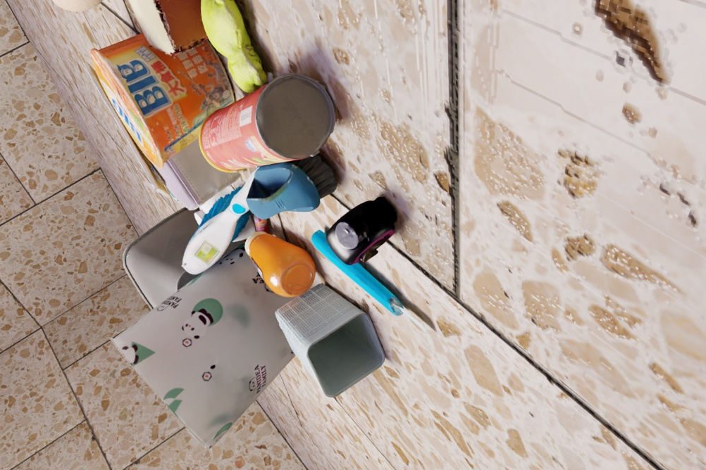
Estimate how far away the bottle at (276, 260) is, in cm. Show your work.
Edges: (244, 246), (315, 278)
Physical size across the view ~ 10.5 cm
Size in pixels = sqrt((315 - 244)**2 + (278 - 246)**2) = 78 px
Focal length ~ 650 px
Distance = focal length * physical size / size in pixels = 650 * 10.5 / 78 = 87.5 cm
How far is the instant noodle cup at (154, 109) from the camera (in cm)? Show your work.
Edges: (94, 48), (162, 167)
Physical size across the view ~ 15.7 cm
Size in pixels = sqrt((162 - 94)**2 + (167 - 48)**2) = 137 px
Distance = focal length * physical size / size in pixels = 650 * 15.7 / 137 = 74.5 cm
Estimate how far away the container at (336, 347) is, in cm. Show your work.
Edges: (304, 293), (362, 379)
Physical size across the view ~ 13.1 cm
Size in pixels = sqrt((362 - 304)**2 + (379 - 293)**2) = 104 px
Distance = focal length * physical size / size in pixels = 650 * 13.1 / 104 = 81.9 cm
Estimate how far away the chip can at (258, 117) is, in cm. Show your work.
Edges: (207, 160), (331, 98)
Physical size across the view ~ 13.2 cm
Size in pixels = sqrt((331 - 207)**2 + (160 - 98)**2) = 139 px
Distance = focal length * physical size / size in pixels = 650 * 13.2 / 139 = 61.7 cm
